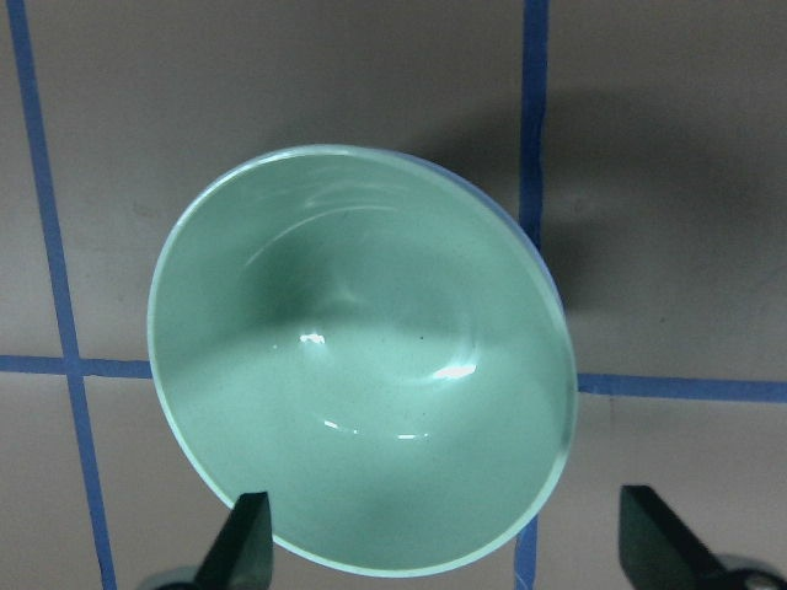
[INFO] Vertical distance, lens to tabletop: 257 mm
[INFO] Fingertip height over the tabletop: 113 mm
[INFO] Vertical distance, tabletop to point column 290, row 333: 16 mm
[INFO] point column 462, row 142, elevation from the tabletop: 0 mm
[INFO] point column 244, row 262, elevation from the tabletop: 43 mm
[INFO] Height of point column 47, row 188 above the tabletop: 0 mm
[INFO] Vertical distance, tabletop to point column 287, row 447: 41 mm
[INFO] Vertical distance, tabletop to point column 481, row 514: 72 mm
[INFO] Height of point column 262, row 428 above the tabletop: 43 mm
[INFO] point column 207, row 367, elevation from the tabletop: 52 mm
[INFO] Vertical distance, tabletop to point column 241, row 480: 63 mm
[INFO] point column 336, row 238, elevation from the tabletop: 17 mm
